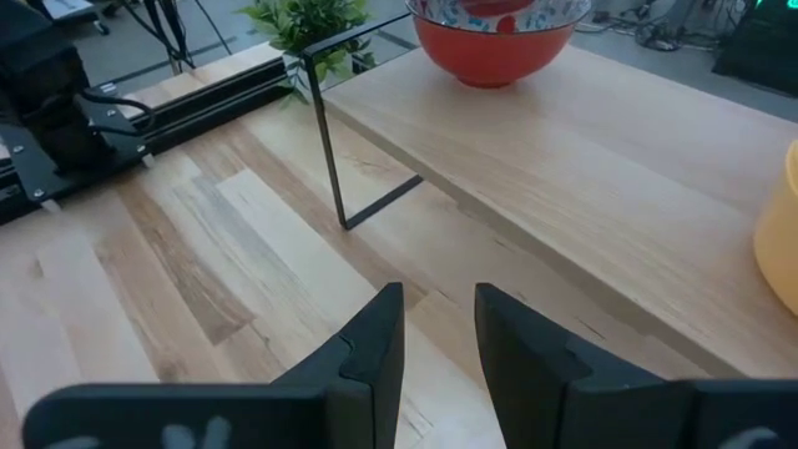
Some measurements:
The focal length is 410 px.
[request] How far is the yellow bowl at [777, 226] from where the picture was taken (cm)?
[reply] 16.5
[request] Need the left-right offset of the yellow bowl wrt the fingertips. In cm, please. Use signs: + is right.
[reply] 14.4
